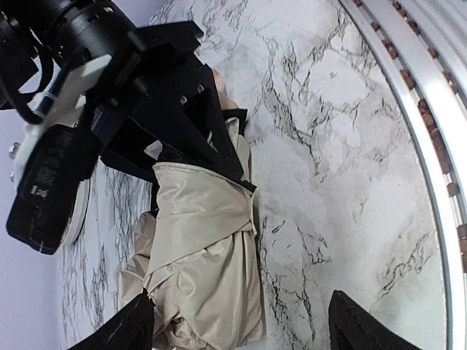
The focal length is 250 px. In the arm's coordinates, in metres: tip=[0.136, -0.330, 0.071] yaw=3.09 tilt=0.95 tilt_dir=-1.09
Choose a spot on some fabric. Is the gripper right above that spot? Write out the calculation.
Fabric: at (195, 264)
Where the gripper would land: (300, 291)
Gap right in the image: about -0.028 m
Gap up in the image: about 0.019 m
Image right, in the arm's axes = (cos(yaw), sin(yaw)) = (cos(3.09), sin(3.09)) = (-0.999, 0.052)
Image up, in the arm's axes = (-sin(yaw), cos(yaw)) = (-0.052, -0.999)
Move = gap right * image right + gap up * image up = -0.028 * (-0.999, 0.052) + 0.019 * (-0.052, -0.999) = (0.027, -0.020) m
New position = tip + move = (0.136, -0.330) + (0.027, -0.020) = (0.163, -0.350) m
Length of the move = sqrt(0.027^2 + (-0.020)^2) = 0.034 m
Lined up (within 0.02 m)? 0.034 >= 0.02, so no
